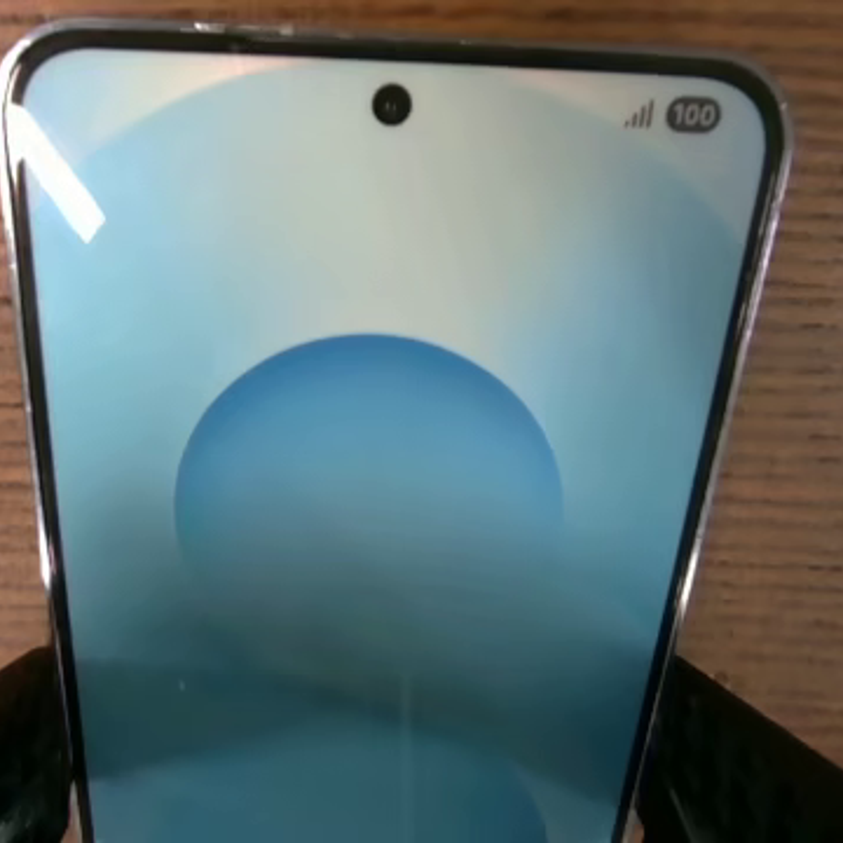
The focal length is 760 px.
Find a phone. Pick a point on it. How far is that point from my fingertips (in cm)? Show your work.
Where the fingertips would meet: pixel (351, 692), depth ~ 9.5 cm
Phone: pixel (387, 249), depth ~ 7.0 cm
Forward = object depth - fingertip depth = 7.0 - 9.5 = -2.5 cm
Right of the fingertips ~ 0.4 cm
Down from the fingertips ~ -5.0 cm
Straight-line distance = sqrt(forward**2 + right**2 + down**2) = sqrt((-2.5)**2 + 0.4**2 + (-5.0)**2) = 5.6 cm
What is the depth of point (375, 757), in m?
0.090
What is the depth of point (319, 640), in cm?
8.4
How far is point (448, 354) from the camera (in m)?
0.073
